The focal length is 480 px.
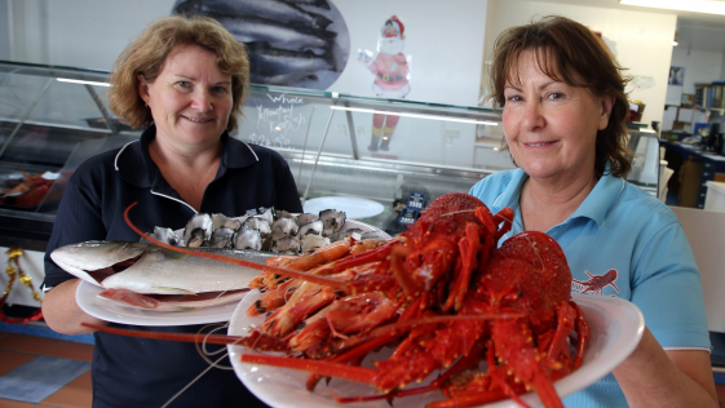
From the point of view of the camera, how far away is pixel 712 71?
563 inches

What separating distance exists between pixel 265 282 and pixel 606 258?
895 mm

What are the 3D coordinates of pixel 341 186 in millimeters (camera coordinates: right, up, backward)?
(-135, 114, -3144)

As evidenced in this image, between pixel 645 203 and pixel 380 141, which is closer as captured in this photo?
pixel 645 203

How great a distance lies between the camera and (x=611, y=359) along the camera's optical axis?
0.66 m

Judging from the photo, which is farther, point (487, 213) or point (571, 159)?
point (571, 159)

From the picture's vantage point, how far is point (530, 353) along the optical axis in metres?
0.69

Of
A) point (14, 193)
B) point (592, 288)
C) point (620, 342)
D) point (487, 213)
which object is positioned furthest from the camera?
point (14, 193)

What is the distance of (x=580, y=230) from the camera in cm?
137

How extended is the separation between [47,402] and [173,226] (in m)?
2.37

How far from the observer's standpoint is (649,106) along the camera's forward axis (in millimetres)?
8023

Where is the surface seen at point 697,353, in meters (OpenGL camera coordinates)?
(0.76, -0.34, -1.07)

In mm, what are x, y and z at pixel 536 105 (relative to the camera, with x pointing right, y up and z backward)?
(477, 270, -1307)

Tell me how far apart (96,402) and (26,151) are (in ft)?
8.03

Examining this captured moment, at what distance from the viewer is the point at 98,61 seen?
6995mm

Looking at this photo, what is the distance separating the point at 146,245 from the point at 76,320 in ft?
1.22

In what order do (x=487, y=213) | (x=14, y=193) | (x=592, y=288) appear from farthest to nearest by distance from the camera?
(x=14, y=193), (x=592, y=288), (x=487, y=213)

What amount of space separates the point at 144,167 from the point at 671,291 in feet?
5.30

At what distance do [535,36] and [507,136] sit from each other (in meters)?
0.28

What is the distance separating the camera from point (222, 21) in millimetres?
6639

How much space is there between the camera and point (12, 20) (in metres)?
6.86

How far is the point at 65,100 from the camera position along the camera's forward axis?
3483mm

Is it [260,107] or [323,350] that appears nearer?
[323,350]
